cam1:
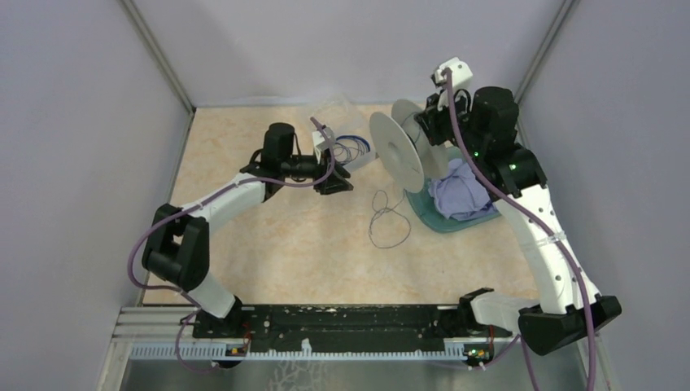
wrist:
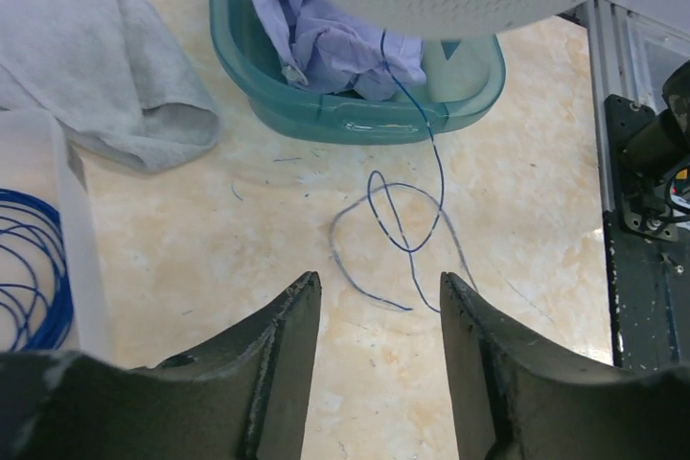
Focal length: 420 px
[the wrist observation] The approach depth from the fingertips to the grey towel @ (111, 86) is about 20.8 cm.
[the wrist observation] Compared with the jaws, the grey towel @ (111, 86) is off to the left.
